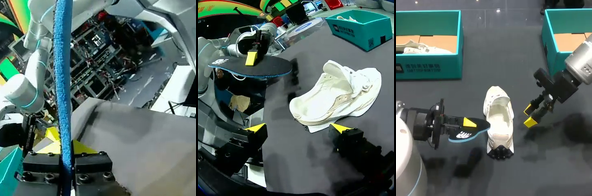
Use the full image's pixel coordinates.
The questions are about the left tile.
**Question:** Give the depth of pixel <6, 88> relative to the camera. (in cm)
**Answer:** Close to 38.0 cm.

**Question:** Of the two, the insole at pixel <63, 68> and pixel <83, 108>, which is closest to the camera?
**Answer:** The insole at pixel <63, 68> is closer to the camera.

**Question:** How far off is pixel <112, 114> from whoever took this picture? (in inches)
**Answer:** The camera is 23.8 in from pixel <112, 114>.

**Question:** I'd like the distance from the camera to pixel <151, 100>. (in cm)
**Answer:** Around 170.1 cm.

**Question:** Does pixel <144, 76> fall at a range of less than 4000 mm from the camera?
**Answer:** yes

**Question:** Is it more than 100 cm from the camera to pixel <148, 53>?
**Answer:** yes

